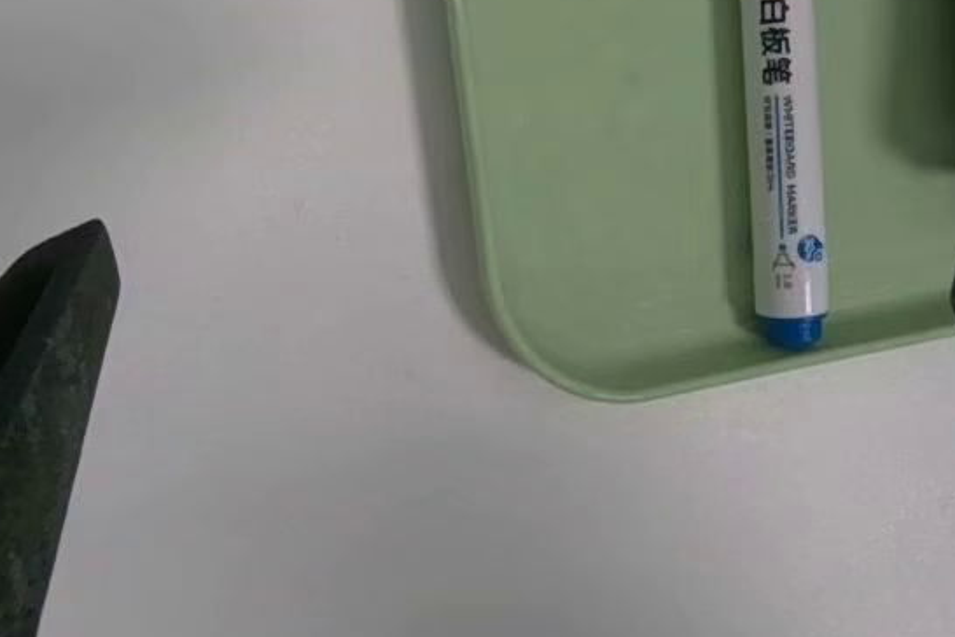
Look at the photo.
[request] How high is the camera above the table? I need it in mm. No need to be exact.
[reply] approx. 243 millimetres
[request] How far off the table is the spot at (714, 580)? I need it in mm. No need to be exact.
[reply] approx. 0 millimetres
